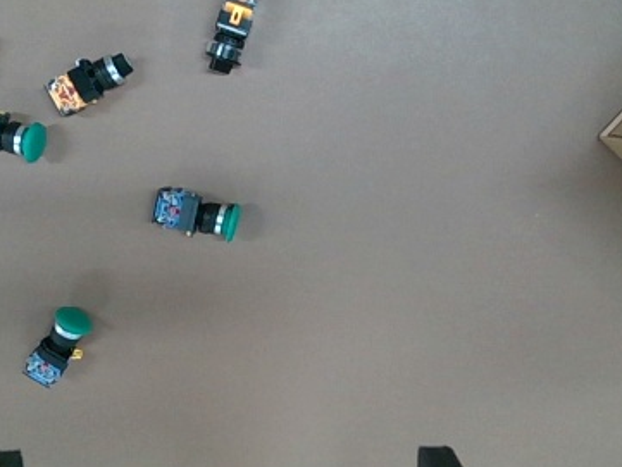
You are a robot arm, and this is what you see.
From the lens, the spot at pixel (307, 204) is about 0.648m away.
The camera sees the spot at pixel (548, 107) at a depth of 0.638m.
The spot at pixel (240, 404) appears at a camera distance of 0.694m.
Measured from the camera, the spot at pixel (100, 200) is 0.638m away.
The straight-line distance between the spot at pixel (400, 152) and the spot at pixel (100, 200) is 0.293m.
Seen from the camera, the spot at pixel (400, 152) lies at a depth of 0.641m.
